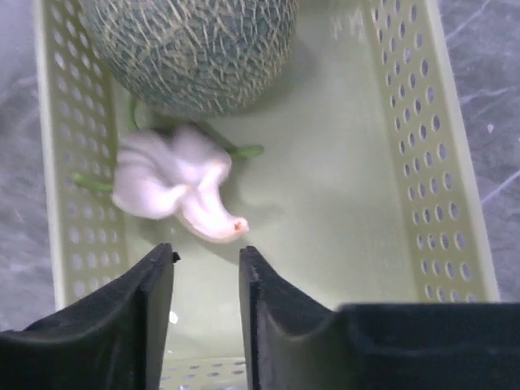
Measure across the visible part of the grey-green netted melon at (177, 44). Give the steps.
Actual span ~ 10.3 cm
Endpoints: (93, 44), (290, 44)
Span in the image = 290 - 93 = 197 px
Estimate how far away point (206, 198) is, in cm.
24.7
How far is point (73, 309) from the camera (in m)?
0.084
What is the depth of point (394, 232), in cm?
25.5
